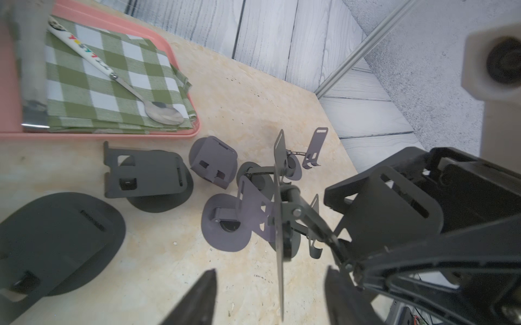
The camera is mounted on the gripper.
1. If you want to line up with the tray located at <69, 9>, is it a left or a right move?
Left
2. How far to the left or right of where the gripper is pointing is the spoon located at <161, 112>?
15.1 centimeters left
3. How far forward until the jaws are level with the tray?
26.7 centimeters
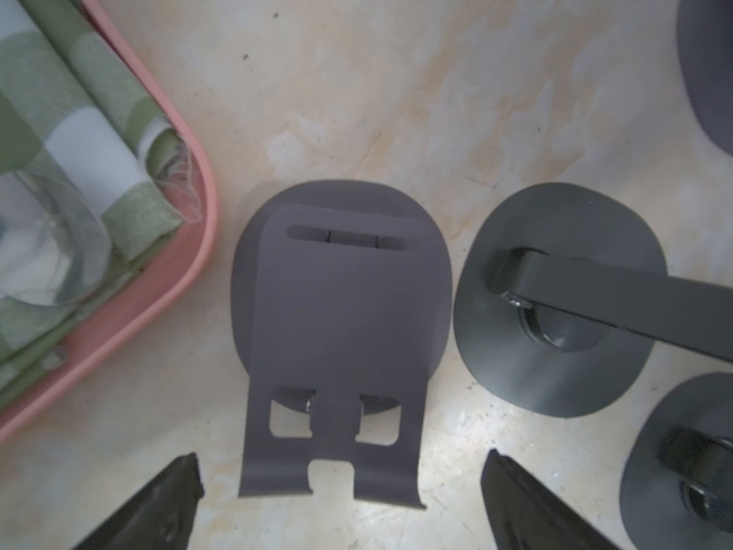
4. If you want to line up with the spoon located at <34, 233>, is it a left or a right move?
Left
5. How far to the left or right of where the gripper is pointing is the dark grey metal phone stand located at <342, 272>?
0.3 centimeters right
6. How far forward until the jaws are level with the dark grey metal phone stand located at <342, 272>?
2.5 centimeters
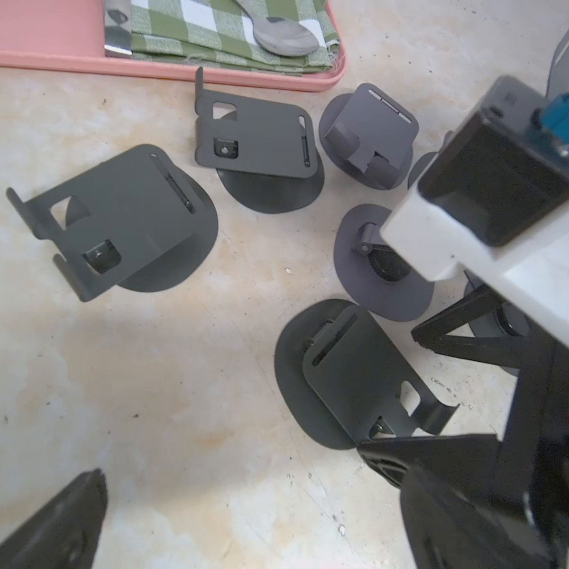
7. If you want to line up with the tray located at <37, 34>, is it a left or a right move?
Left
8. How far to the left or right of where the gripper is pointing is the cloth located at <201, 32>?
3.0 centimeters left
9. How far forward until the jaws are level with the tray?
19.2 centimeters
